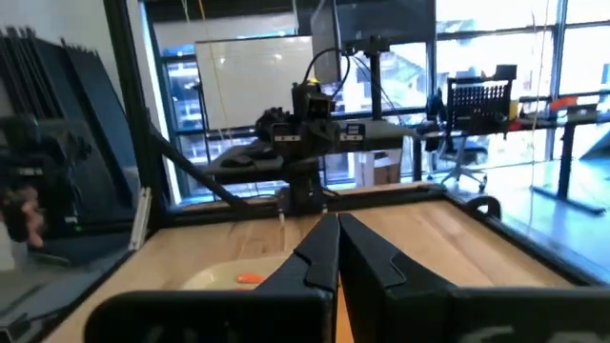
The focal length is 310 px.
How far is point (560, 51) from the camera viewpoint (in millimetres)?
3331

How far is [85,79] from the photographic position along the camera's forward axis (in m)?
2.33

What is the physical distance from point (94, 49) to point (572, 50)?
4.78 metres

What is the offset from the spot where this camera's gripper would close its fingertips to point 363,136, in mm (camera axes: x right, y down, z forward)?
(94, -90, 508)

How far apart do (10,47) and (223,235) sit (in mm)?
2296

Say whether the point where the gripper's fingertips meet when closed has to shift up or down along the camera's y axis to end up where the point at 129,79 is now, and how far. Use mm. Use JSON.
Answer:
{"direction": "up", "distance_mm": 222}

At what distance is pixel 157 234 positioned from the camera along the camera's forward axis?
2.413ft

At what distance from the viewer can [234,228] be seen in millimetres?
733

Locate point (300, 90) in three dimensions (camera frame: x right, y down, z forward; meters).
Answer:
(-0.020, -0.166, 0.632)

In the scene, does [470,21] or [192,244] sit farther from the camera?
[470,21]

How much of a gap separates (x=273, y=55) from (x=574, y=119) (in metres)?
2.64

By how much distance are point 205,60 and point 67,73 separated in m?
1.16

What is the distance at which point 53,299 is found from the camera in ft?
1.62

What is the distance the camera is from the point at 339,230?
0.09 meters

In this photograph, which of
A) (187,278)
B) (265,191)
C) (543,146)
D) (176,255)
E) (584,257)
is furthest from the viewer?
(543,146)

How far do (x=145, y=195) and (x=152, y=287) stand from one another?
0.936ft

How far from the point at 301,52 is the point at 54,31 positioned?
6.603ft

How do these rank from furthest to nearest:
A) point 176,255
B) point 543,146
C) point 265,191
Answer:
point 543,146 > point 265,191 > point 176,255

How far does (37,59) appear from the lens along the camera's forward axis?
6.455ft

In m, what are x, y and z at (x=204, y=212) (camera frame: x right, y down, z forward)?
(-0.275, 0.104, 0.801)

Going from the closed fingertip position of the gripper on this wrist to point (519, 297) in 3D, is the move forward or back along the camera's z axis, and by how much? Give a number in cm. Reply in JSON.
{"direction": "back", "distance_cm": 7.4}

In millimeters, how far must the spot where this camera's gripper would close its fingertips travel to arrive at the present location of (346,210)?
694

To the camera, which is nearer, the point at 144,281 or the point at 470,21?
the point at 144,281

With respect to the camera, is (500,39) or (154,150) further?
(500,39)

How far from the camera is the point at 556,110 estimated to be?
8.414ft

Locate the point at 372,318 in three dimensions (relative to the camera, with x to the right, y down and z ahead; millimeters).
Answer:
(13, 32, 67)

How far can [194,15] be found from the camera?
3110mm
